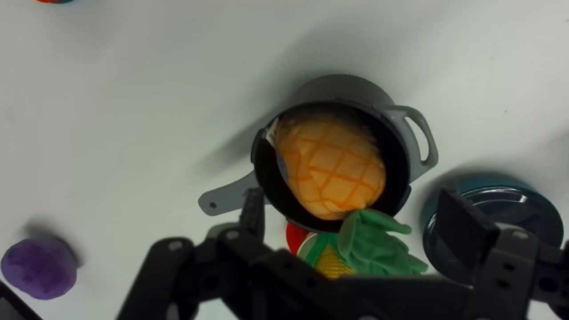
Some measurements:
> Which lies at a shorter distance from the camera: the point at (486, 226) or the point at (450, 263)?
the point at (486, 226)
> In this picture, how far from the camera is the point at (420, 208) in cm? Round it. Don't use digits.
thirty-three centimetres
> Give the depth of the point at (467, 29) relative to the camera. Report lengths in cm. Round it. Don't use digits.
twenty-six centimetres
